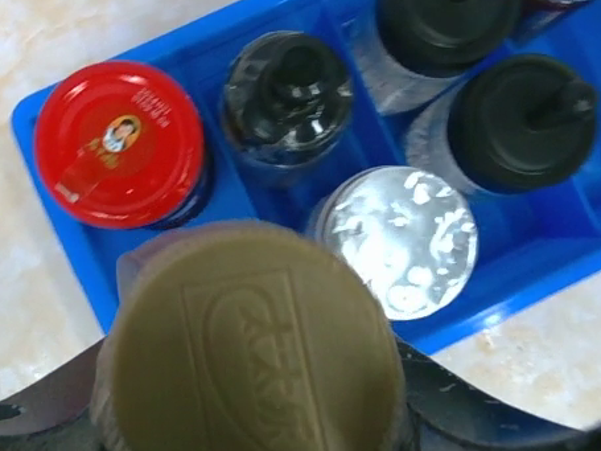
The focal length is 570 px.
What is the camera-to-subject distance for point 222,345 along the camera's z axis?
0.265 feet

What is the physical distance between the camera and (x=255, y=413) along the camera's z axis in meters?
0.080

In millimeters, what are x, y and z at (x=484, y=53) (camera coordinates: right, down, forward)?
(82, -77, 262)

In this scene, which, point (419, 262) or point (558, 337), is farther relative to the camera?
point (558, 337)

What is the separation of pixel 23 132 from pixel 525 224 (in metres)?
0.300

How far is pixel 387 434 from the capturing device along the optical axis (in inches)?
3.24

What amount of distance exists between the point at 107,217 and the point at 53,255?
0.156 m

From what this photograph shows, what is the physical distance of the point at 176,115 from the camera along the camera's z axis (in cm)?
21.9

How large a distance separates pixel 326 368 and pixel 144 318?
2.7cm

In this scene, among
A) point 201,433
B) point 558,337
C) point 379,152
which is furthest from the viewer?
point 558,337

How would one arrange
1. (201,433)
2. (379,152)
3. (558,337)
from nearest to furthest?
1. (201,433)
2. (379,152)
3. (558,337)

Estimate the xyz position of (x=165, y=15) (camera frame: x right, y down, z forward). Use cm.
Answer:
(-8.7, -13.5, 36.0)

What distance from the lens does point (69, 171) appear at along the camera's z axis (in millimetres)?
213

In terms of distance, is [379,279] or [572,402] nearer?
[572,402]

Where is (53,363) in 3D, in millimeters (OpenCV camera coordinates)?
(-41, 23, 91)

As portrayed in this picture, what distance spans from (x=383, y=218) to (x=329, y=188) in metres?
0.158

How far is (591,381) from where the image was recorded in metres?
0.384

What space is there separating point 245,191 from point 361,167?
7.5 cm

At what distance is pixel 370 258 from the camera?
0.210m

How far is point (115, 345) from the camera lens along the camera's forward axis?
7.8cm

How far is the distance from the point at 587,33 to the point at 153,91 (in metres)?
0.295

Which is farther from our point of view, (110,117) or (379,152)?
(379,152)

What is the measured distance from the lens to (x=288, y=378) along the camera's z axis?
8.1 cm
